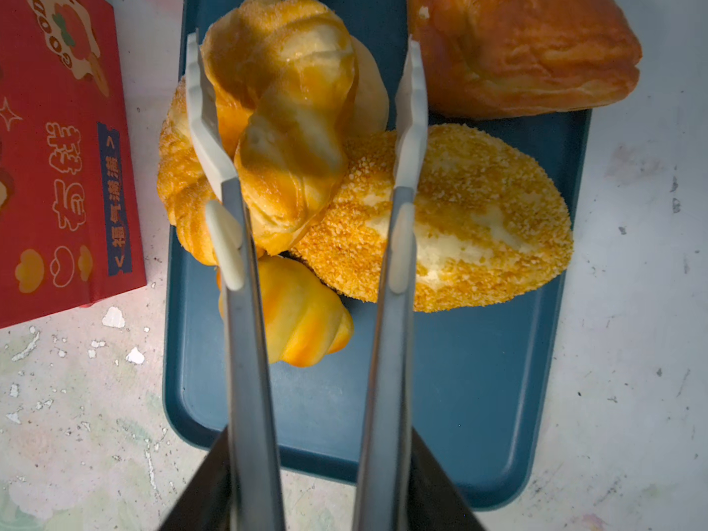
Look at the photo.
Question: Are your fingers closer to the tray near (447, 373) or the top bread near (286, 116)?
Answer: top bread

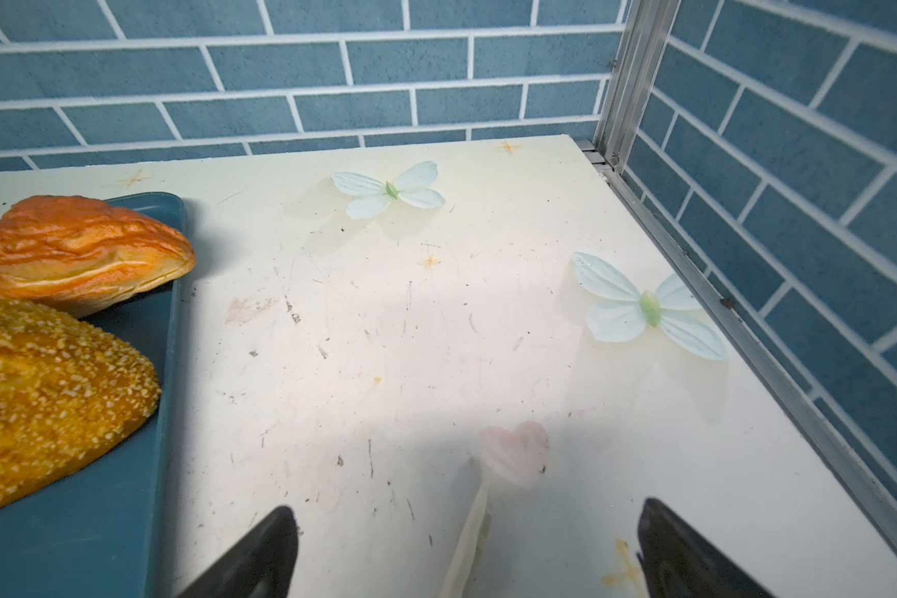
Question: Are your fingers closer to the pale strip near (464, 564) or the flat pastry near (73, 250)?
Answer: pale strip

